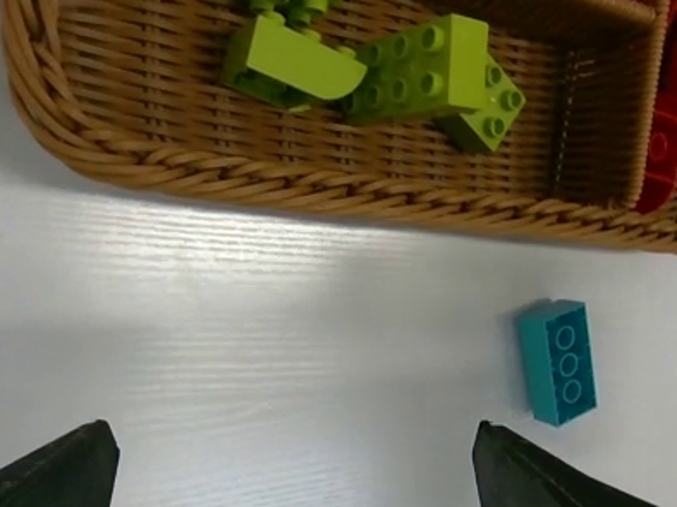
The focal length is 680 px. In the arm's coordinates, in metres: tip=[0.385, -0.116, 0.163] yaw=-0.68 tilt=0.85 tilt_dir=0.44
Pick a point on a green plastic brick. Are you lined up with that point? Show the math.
Green plastic brick: at (425, 74)
Spot straight below the gripper: (144, 357)
Offset right in the image ≈ 0.093 m
Offset up in the image ≈ 0.107 m
Image right, in the arm's axes = (cos(yaw), sin(yaw)) = (cos(-0.68), sin(-0.68)) = (0.778, -0.629)
Image up, in the arm's axes = (-sin(yaw), cos(yaw)) = (0.629, 0.778)
Move = offset right × image right + offset up × image up = 0.093 × (0.778, -0.629) + 0.107 × (0.629, 0.778) = (0.140, 0.025) m
Goal = tip + move = (0.385, -0.116) + (0.140, 0.025) = (0.525, -0.091) m
Length of the move = √(0.140² + 0.025²) = 0.142 m
Lined up (within 0.02 m)? 0.142 ≥ 0.02, so no
